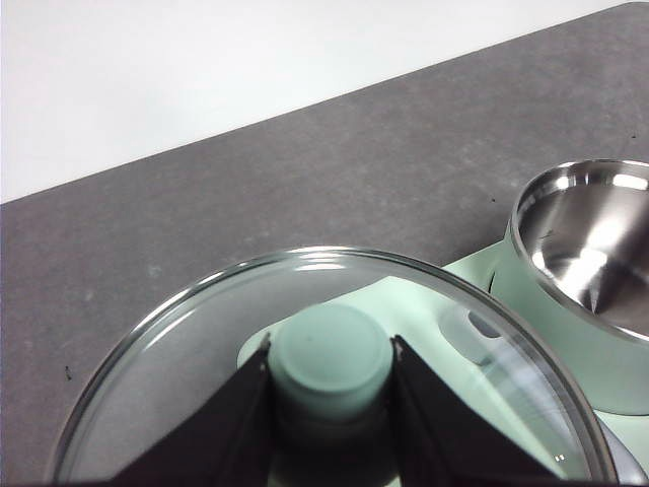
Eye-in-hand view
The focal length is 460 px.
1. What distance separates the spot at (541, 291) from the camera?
about 0.278 metres
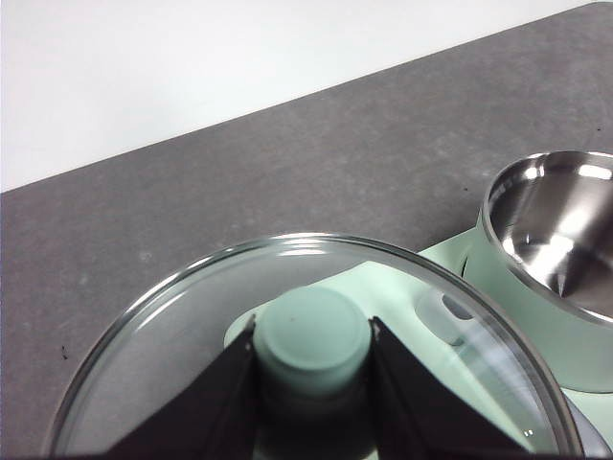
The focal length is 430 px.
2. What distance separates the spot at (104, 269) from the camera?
about 0.465 metres
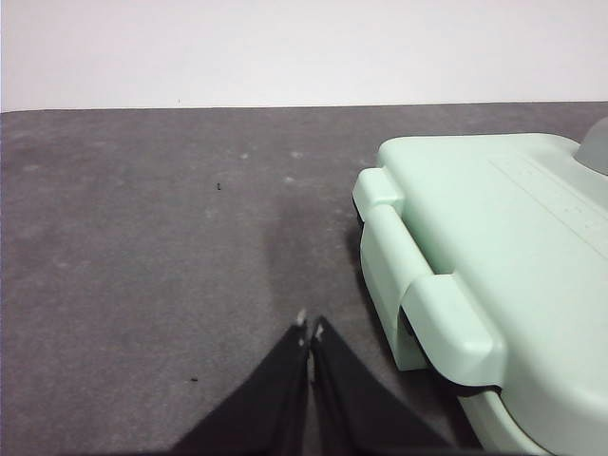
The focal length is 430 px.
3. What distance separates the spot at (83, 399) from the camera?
about 0.237 metres
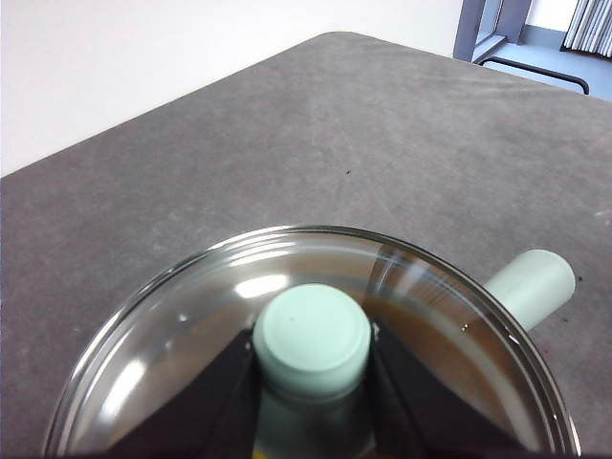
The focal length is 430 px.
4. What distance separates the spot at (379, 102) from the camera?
about 0.617 metres
